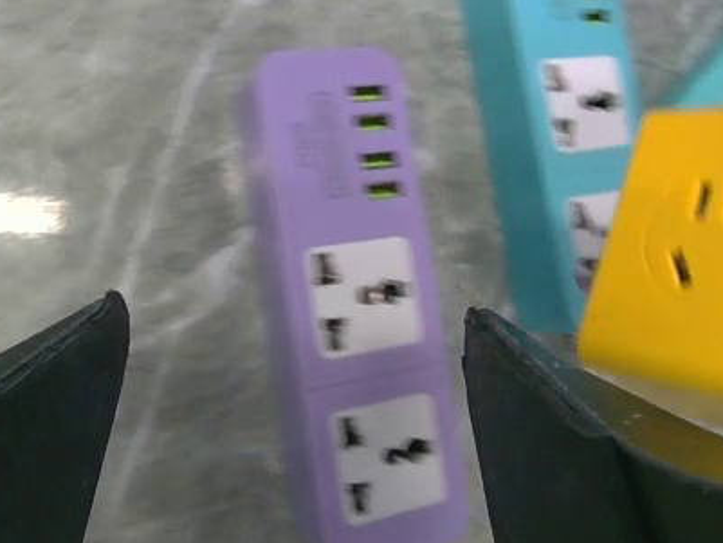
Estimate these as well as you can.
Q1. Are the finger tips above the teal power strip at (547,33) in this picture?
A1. no

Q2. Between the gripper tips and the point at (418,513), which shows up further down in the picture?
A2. the point at (418,513)

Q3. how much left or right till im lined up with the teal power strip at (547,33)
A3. right: 84 mm

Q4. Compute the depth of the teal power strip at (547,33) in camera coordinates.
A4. 249 mm

